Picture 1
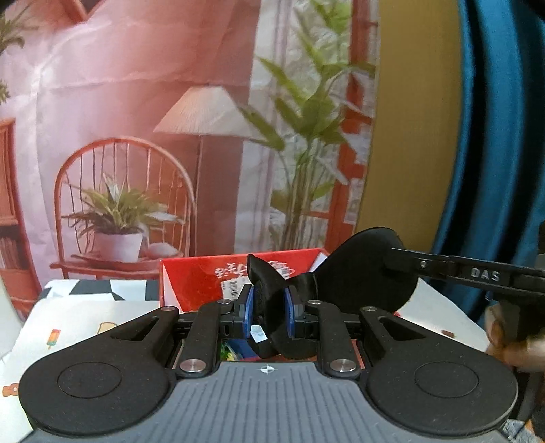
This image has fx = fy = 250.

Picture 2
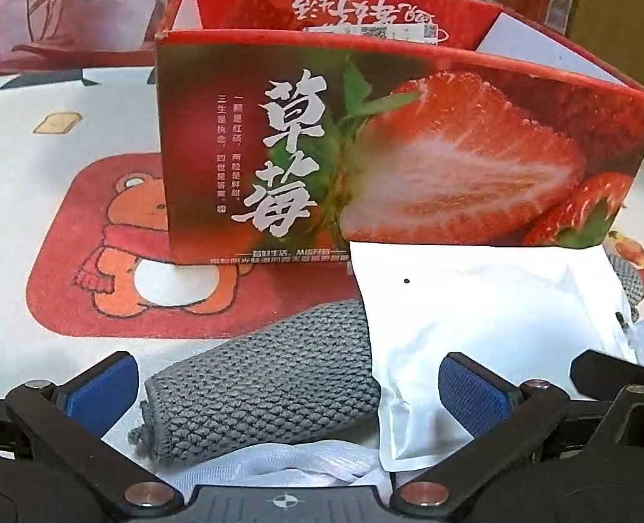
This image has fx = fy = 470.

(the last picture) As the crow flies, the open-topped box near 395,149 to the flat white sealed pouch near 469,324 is 9 cm.
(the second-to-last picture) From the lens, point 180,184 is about 60 cm away.
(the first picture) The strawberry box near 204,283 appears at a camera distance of 43 cm.
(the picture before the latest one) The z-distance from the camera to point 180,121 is 55 cm.
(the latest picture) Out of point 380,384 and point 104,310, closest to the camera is point 380,384.
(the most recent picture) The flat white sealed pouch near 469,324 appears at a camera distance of 20 cm.
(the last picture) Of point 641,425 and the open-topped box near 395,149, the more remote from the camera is the open-topped box near 395,149.
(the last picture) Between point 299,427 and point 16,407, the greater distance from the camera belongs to point 299,427.
